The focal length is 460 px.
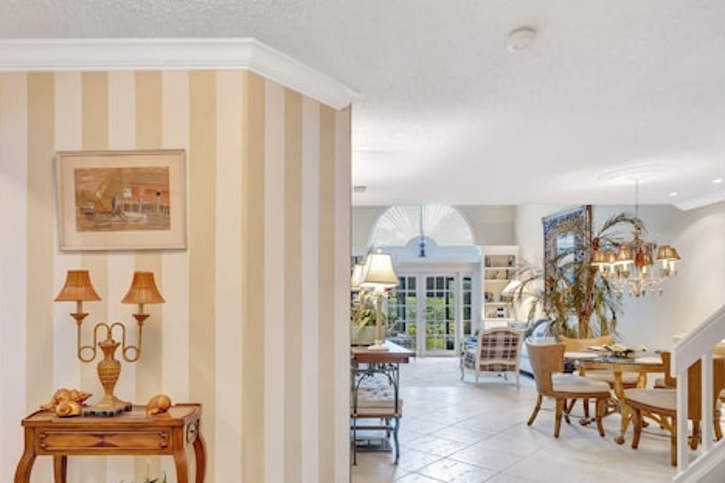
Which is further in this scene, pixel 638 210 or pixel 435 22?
pixel 638 210

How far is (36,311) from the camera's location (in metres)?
2.06

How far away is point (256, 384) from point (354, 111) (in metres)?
1.86

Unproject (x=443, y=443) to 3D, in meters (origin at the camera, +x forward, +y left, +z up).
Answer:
(4.06, -0.71, -1.81)

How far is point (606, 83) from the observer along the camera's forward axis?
2826mm

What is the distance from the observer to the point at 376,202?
6079 millimetres

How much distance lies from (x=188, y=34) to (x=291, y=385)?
5.83 ft

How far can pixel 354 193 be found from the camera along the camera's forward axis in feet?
17.6

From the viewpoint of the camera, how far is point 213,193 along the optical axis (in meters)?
2.20

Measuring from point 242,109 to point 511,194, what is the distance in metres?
4.23

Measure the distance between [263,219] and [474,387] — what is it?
5.25 m

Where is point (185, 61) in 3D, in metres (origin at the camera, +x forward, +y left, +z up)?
(2.22, 0.86, 0.87)

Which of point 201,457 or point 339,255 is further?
point 339,255

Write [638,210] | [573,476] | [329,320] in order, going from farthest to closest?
[638,210]
[573,476]
[329,320]

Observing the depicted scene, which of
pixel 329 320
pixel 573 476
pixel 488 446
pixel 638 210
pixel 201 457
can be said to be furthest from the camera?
pixel 638 210

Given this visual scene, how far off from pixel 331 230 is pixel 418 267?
739 cm

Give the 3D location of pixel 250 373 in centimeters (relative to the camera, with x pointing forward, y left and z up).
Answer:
(217, 55, -65)

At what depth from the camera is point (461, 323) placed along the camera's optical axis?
387 inches

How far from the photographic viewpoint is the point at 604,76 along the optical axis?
274cm

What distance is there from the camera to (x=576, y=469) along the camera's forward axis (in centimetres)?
351

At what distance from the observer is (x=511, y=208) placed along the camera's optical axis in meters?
10.4

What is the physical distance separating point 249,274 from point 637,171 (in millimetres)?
4198

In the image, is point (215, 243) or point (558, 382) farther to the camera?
point (558, 382)
